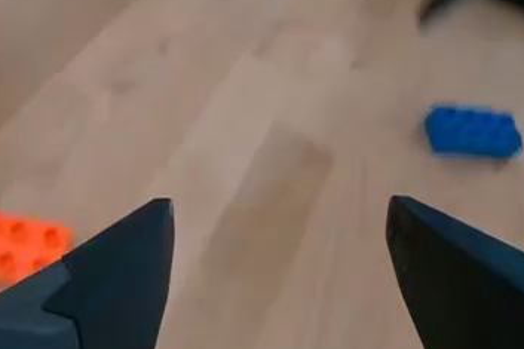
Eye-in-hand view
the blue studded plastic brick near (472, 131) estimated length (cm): 7
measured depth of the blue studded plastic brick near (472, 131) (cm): 34
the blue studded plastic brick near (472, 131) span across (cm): 4
